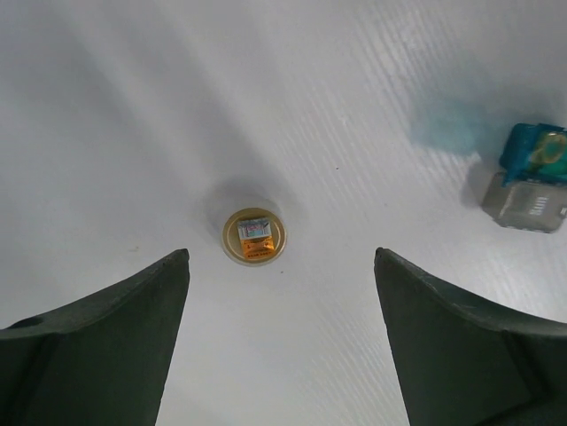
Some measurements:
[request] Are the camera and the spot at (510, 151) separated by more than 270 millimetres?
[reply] No.
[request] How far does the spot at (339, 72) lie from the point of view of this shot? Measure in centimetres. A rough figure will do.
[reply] That's 18 centimetres.
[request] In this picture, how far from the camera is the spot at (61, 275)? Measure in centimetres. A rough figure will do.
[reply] The spot at (61, 275) sits about 22 centimetres away.
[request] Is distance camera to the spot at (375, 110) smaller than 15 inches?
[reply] Yes.
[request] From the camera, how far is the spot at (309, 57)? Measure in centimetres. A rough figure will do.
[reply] Somewhere near 18 centimetres.
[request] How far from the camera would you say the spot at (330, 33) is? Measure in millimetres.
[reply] Close to 172 millimetres.
